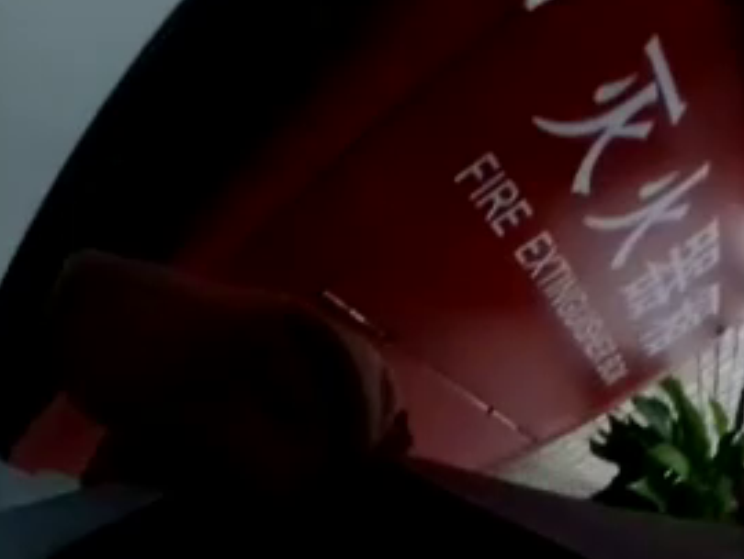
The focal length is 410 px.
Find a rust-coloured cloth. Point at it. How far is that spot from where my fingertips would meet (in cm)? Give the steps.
Where the fingertips would meet: pixel (343, 448), depth ≈ 11.0 cm
Rust-coloured cloth: pixel (213, 362), depth ≈ 9.1 cm
Ahead = object depth - fingertip depth = 9.1 - 11.0 = -1.9 cm
Right of the fingertips ≈ -3.1 cm
Down from the fingertips ≈ -3.0 cm
Straight-line distance = √(ahead² + right² + down²) = √((-1.9)² + (-3.1)² + (-3.0)²) = 4.7 cm
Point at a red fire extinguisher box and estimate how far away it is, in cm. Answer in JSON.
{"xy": [596, 213], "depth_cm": 16.6}
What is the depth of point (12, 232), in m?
0.182
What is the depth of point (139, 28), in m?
0.132
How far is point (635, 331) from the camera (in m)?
0.224
